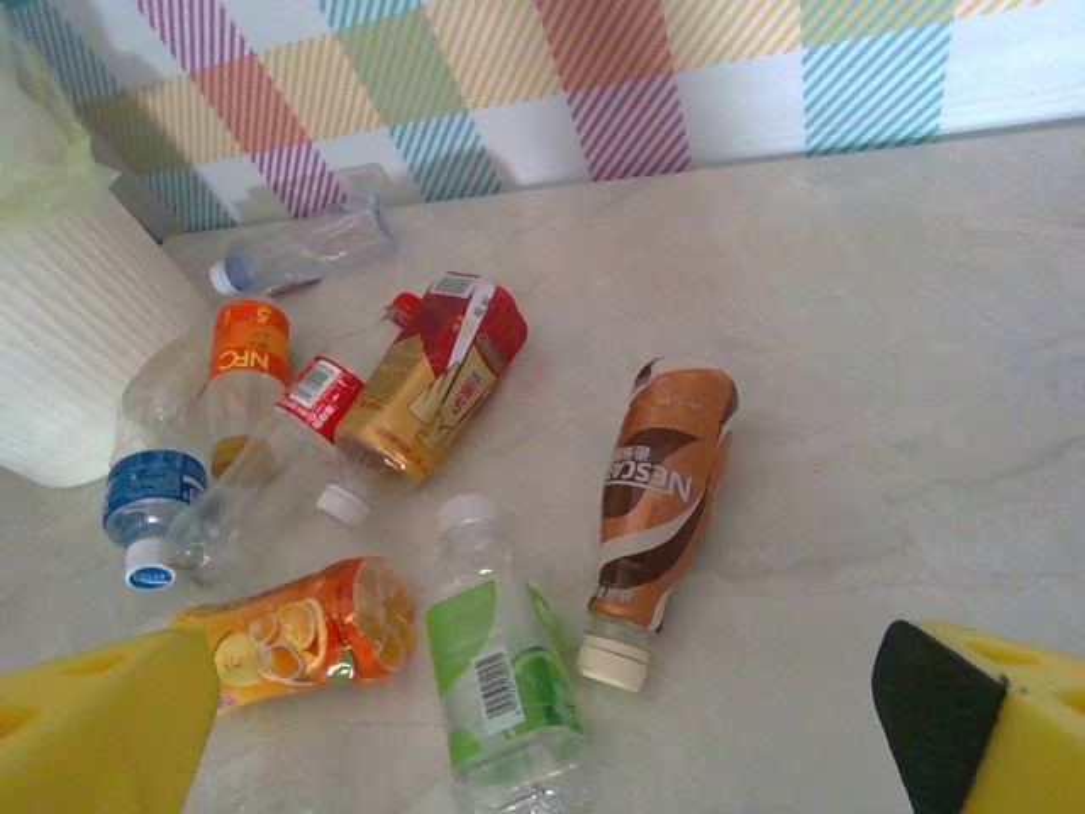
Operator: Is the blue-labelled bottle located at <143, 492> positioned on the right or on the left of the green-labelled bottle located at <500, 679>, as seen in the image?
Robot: left
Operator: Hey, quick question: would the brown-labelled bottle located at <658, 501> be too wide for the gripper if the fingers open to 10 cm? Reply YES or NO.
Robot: NO
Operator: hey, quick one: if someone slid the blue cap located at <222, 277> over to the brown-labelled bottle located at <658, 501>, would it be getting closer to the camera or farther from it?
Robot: closer
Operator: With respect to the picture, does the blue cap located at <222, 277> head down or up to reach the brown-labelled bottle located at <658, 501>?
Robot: down
